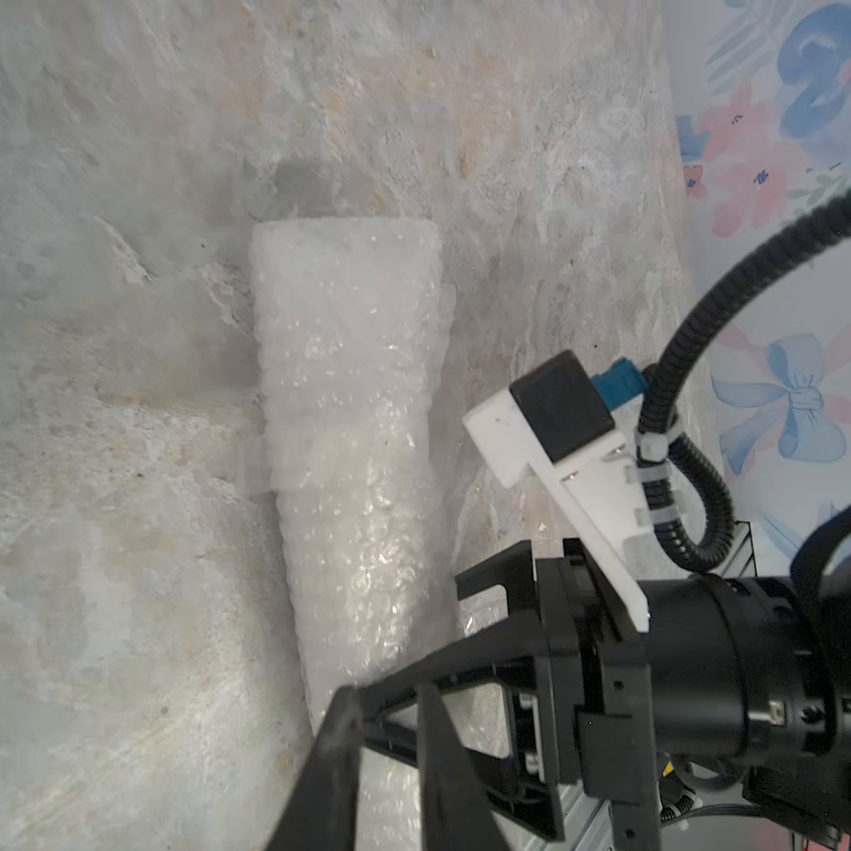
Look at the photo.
- Check whether the width of the bubble wrap is under 4 cm. (Y/N)
- N
